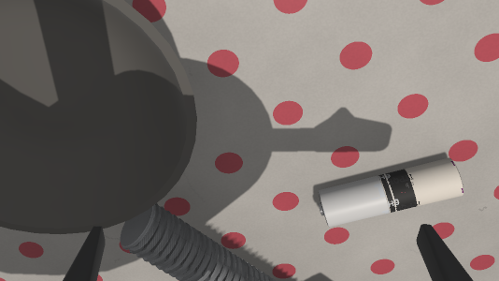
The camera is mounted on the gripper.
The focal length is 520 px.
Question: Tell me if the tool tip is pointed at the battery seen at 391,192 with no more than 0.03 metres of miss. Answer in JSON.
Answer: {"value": false}

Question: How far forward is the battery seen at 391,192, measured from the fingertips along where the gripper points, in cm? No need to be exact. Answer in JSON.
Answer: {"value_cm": 5}

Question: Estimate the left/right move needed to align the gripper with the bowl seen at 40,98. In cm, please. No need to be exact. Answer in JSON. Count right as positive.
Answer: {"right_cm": -7}

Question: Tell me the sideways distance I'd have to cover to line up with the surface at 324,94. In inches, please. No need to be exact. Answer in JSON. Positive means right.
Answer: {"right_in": 1}

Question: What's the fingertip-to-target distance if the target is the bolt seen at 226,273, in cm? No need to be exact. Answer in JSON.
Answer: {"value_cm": 7}

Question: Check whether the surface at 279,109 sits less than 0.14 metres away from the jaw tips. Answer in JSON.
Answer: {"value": true}

